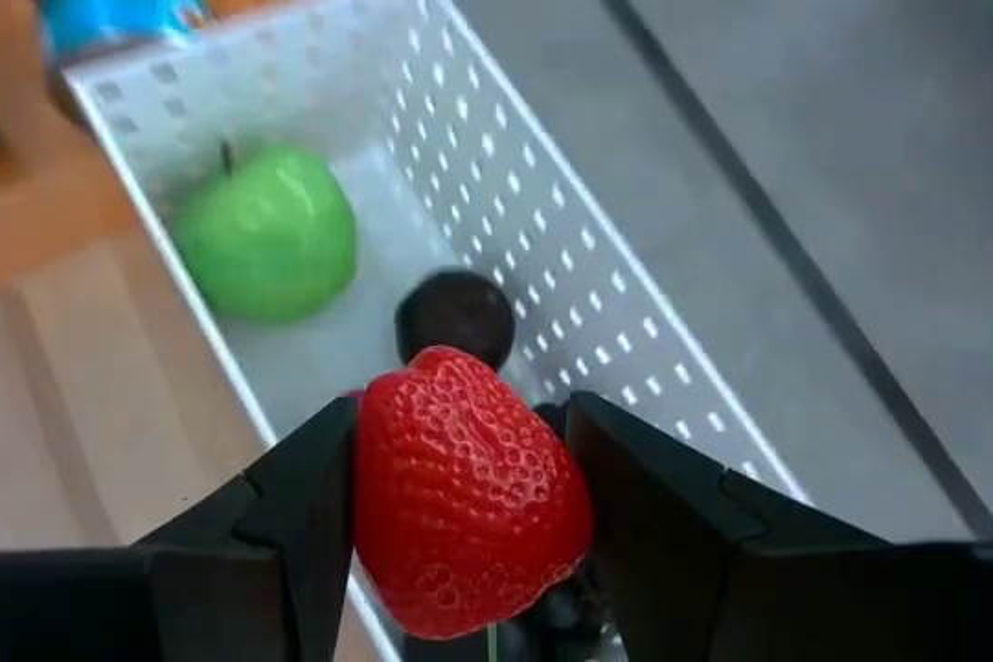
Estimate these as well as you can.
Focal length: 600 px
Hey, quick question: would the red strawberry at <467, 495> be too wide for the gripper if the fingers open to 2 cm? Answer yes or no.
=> Yes
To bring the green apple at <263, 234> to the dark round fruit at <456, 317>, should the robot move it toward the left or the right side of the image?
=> Right
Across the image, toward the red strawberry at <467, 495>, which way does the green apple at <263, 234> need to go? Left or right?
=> Right
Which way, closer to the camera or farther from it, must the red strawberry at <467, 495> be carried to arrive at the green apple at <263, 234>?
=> Farther
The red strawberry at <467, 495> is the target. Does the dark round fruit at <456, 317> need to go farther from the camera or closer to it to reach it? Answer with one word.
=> Closer
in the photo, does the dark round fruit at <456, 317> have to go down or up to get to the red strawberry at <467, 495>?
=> Down
